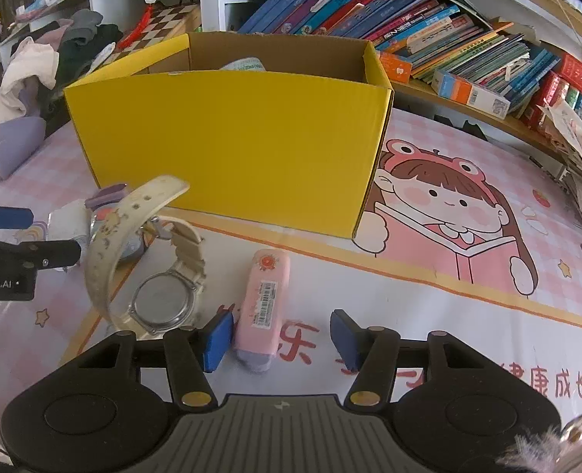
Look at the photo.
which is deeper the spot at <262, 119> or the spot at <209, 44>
spot at <209, 44>
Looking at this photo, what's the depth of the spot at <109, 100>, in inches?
6.2
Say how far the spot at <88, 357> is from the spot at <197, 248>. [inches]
3.7
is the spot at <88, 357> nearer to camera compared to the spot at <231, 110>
yes
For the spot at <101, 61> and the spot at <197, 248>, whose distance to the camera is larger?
spot at <101, 61>
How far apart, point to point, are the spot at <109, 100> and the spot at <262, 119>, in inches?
4.5
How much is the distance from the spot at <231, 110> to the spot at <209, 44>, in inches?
9.5
